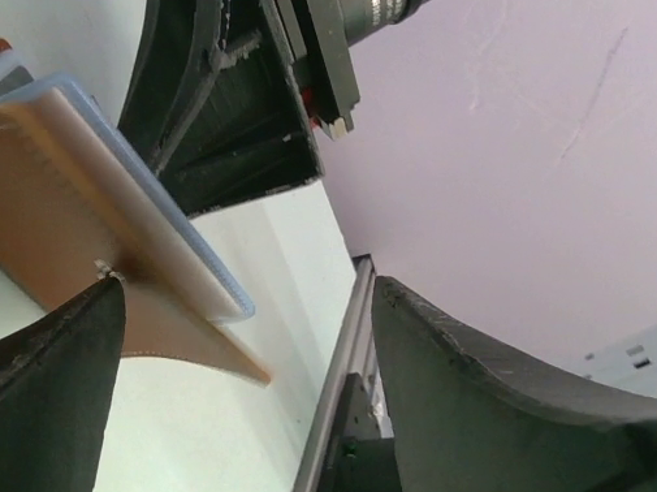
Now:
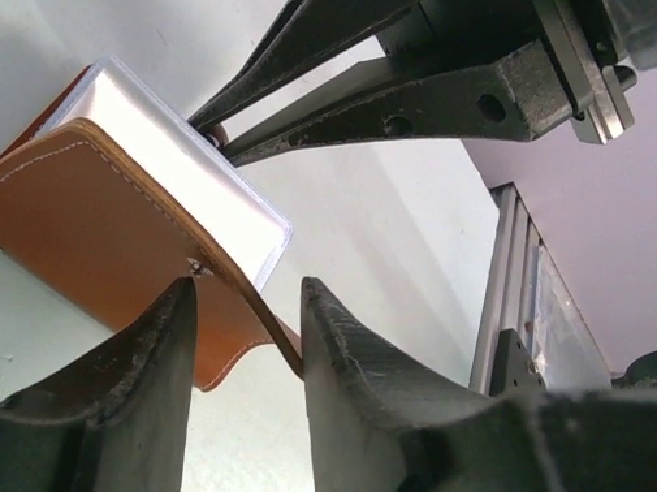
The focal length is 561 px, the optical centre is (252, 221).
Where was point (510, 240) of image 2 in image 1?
[362, 304]
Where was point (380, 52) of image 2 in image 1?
hidden
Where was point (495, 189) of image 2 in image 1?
[355, 258]
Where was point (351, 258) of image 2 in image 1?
[227, 266]
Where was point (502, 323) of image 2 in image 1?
[350, 368]
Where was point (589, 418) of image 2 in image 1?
on the gripper
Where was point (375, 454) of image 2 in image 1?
on the gripper
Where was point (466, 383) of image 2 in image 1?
[313, 411]
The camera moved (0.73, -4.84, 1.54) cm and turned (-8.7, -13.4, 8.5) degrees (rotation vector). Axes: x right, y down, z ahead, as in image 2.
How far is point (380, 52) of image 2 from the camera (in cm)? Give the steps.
Match in image 1: hidden, so can't triangulate
Depth: about 43.2 cm
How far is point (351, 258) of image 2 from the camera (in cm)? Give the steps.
Match in image 1: (227, 266)
Lens distortion: small
Corrected for the turn = (227, 266) rotated by (8.7, 13.4, -8.5) degrees = (360, 174)
Disparity in y = 174 - 258 = -84 px
Pixels from centre = 174 - 221 = -47 px
Depth = (focal length * move down - pixels from centre * move ahead) / disparity = (561 * (-4.84) - (-47) * 1.54) / (-84) = (-2715.24 - (-72.38)) / (-84) = -2642.86 / (-84) = 31.5 cm
